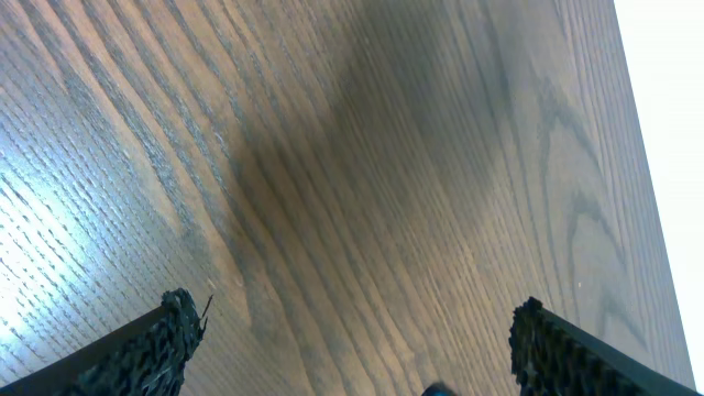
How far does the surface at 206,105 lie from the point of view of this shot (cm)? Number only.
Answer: 16.6
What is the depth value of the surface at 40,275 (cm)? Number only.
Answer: 14.7
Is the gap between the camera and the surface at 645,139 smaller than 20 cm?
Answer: No.
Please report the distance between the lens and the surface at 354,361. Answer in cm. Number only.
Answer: 21.9
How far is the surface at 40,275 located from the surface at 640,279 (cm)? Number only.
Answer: 46.3
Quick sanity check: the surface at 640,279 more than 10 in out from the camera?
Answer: Yes.
